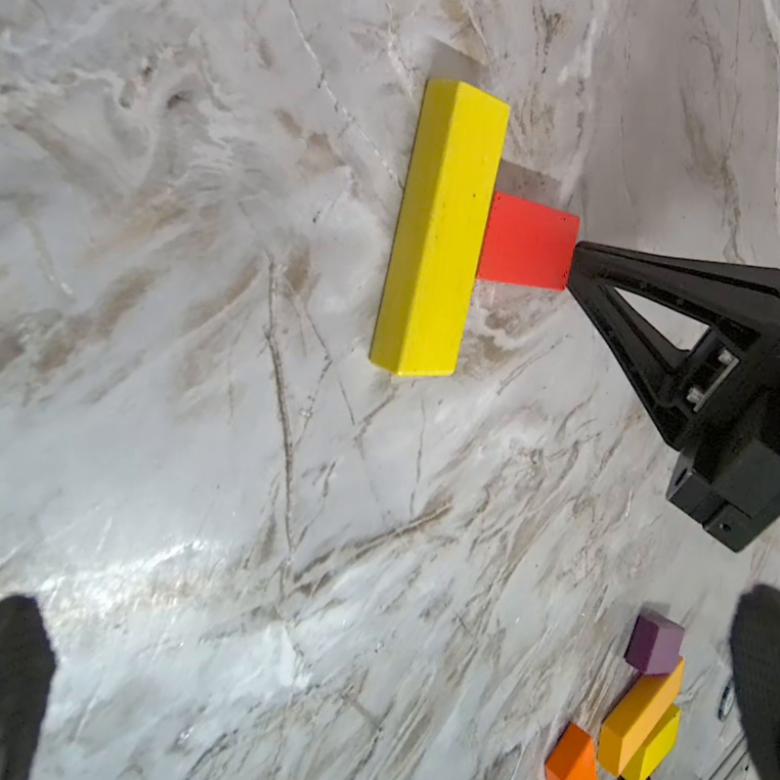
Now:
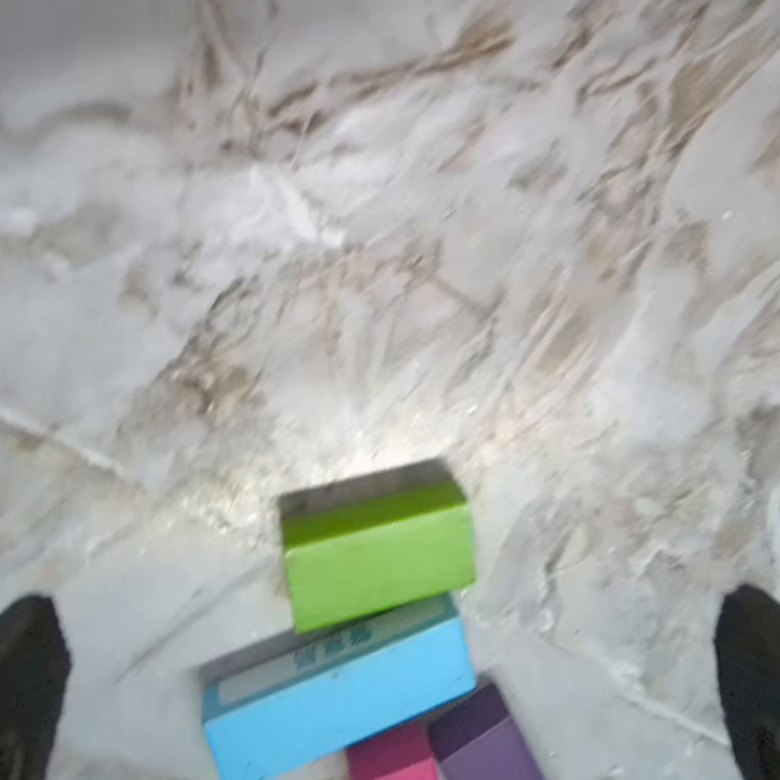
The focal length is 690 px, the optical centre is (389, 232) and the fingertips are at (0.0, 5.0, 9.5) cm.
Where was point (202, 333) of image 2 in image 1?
out of view
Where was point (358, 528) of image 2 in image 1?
out of view
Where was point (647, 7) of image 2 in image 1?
[518, 482]
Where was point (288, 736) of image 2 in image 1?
out of view
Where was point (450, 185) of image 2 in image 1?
[387, 623]
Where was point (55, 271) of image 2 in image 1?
[69, 763]
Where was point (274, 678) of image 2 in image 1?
out of view
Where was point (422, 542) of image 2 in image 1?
out of view
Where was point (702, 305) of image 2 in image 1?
[490, 687]
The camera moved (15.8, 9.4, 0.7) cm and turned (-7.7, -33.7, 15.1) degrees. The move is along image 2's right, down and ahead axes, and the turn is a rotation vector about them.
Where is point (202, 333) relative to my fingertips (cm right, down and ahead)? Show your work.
Match in image 1: out of view, so can't triangulate
Estimated depth: about 20.6 cm
Right of the camera: about -5.6 cm
Down from the camera: about 2.8 cm
From the fingertips = (right, down, depth) - fingertips = (-5.6, 2.8, 20.6) - (0.0, 5.0, 9.5) = (-5.6, -2.2, 11.1) cm
Between the fingers? no
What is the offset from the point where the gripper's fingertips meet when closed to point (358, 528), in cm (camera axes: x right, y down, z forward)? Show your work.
Match in image 1: out of view, so can't triangulate
Estimated depth: about 21.3 cm
Right of the camera: about -0.9 cm
Down from the camera: about 8.5 cm
From the fingertips = (right, down, depth) - fingertips = (-0.9, 8.5, 21.3) - (0.0, 5.0, 9.5) = (-0.9, 3.5, 11.8) cm
Between the fingers? no
